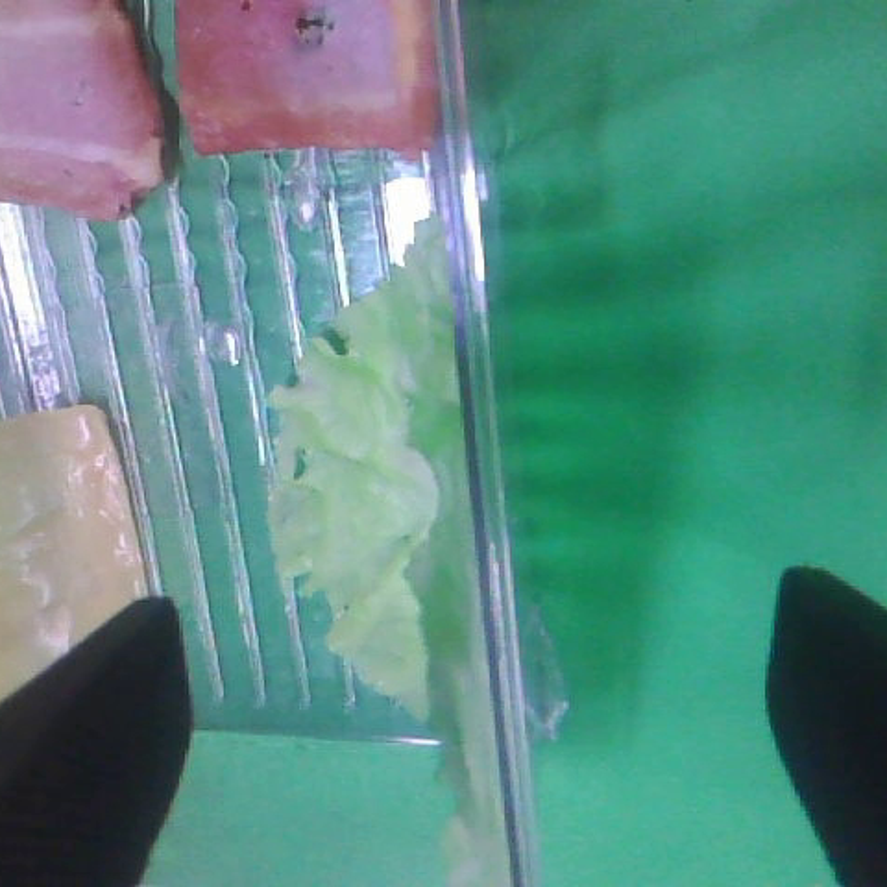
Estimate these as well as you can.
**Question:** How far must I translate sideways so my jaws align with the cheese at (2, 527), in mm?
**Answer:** 96 to the left

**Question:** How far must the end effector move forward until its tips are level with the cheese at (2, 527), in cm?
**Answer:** 7.8

